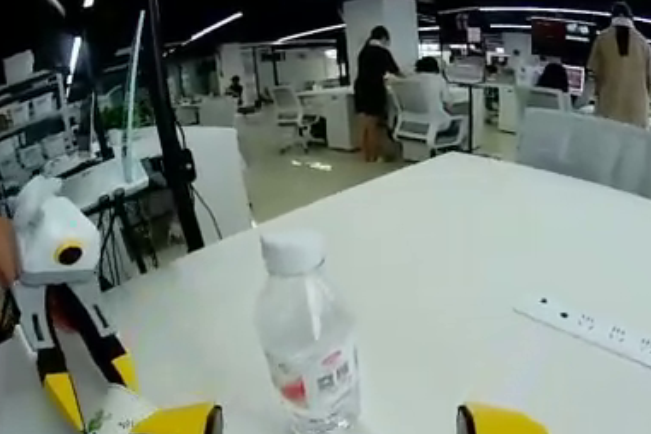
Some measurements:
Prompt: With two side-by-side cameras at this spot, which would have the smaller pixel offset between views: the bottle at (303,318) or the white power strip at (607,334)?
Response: The white power strip.

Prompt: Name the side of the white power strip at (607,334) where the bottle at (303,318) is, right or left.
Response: Left.

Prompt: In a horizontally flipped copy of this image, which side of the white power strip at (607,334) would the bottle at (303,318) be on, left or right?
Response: Right.

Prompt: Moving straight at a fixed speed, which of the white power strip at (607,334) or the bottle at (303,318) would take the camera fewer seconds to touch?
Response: The bottle.

